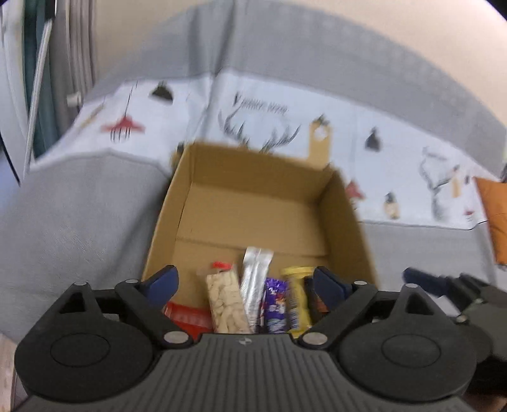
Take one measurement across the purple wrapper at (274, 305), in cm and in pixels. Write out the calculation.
Real size ≈ 3.2 cm
Opposite edges: (262, 305), (286, 305)
Apparent size = 286 - 262 = 24 px
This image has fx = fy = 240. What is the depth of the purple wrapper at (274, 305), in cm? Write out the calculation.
Depth = focal length × real size / apparent size = 240 × 3.2 / 24 = 32.0 cm
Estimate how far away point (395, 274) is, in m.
0.44
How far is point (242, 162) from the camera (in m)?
0.42
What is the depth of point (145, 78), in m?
0.47
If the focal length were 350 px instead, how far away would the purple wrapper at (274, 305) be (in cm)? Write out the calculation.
Depth = focal length × real size / apparent size = 350 × 3.2 / 24 = 46.7 cm
